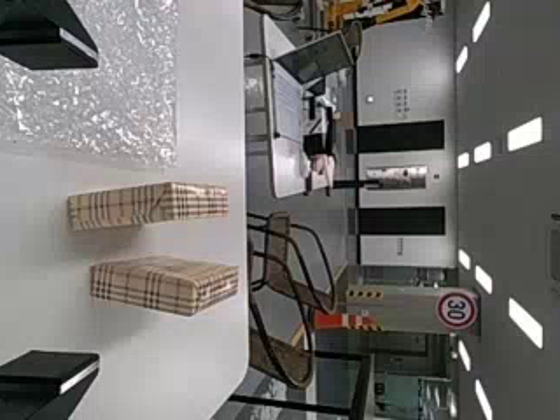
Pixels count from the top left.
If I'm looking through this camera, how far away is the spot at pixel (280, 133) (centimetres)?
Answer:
Estimated at 130.3 centimetres.
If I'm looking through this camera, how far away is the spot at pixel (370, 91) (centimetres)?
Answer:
Estimated at 968.8 centimetres.
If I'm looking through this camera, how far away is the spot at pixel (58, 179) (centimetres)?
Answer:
Estimated at 32.1 centimetres.
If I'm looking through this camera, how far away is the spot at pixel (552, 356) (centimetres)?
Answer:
Estimated at 401.8 centimetres.
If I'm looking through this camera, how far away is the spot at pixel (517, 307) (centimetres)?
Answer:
Estimated at 515.6 centimetres.
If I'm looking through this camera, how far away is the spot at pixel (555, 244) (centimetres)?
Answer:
Estimated at 386.3 centimetres.
